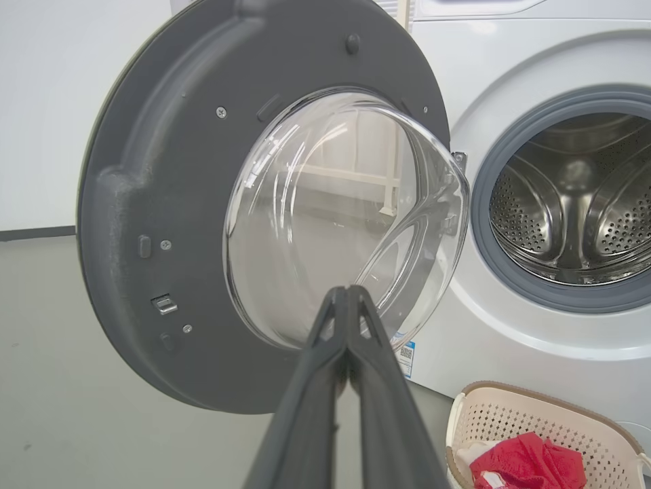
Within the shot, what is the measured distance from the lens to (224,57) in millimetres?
228

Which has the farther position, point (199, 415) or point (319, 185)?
point (199, 415)

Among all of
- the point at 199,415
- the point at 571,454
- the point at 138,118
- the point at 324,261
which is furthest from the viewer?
the point at 199,415

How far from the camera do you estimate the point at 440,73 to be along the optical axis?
458mm

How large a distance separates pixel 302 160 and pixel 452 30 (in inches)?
13.36

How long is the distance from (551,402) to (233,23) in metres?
0.693

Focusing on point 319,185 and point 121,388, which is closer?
point 319,185

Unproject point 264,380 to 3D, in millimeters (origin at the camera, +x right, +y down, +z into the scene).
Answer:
(-59, 136, 337)

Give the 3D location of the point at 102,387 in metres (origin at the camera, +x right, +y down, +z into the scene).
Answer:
(-0.500, 0.323, 0.782)

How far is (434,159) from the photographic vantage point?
1.162 feet

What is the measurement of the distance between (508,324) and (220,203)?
21.08 inches

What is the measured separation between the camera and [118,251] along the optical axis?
22.3cm

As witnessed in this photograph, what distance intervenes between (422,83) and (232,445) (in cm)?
68.1

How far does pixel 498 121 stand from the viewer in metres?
0.450

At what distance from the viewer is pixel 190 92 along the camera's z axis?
8.74 inches

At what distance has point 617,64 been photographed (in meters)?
0.350

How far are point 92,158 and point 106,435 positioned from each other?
673mm

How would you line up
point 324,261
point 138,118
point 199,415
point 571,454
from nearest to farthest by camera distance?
point 138,118
point 324,261
point 571,454
point 199,415

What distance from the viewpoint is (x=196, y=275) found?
0.862 ft

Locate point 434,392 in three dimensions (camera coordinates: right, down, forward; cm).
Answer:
(24.2, 32.7, 70.8)

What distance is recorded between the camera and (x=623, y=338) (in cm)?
45.9

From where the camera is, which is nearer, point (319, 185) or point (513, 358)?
point (319, 185)

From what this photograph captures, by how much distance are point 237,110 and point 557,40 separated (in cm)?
40.1
